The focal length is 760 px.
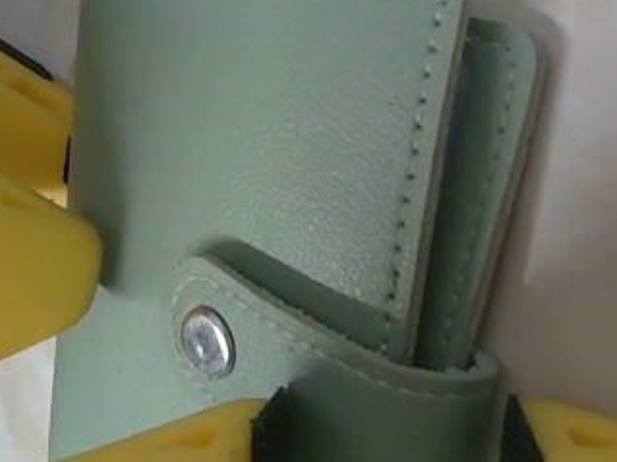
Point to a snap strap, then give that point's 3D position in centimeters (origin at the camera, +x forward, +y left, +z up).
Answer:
(380,422), at (9.0, -0.8, -2.2)

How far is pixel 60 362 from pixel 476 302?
0.083 m

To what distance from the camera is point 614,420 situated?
8.6 cm

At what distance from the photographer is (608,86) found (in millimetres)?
81

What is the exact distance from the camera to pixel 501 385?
0.097 m

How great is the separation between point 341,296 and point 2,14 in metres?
0.128

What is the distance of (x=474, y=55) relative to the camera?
0.088 meters

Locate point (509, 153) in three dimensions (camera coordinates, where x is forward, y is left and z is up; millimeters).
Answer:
(87, -24, 9)

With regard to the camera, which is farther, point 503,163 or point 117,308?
point 117,308

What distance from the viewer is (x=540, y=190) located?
0.292 feet

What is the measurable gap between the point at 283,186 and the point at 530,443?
0.141ft

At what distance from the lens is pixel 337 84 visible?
0.299ft

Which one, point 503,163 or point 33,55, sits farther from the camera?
point 33,55

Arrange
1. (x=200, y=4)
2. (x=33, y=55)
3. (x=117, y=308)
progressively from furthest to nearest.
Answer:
(x=33, y=55), (x=117, y=308), (x=200, y=4)

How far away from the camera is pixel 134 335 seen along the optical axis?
12.5cm

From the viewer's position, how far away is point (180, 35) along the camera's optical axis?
108 millimetres

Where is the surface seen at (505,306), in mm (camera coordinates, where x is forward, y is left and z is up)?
(95, -25, -9)

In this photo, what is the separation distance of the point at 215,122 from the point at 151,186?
1.7 centimetres
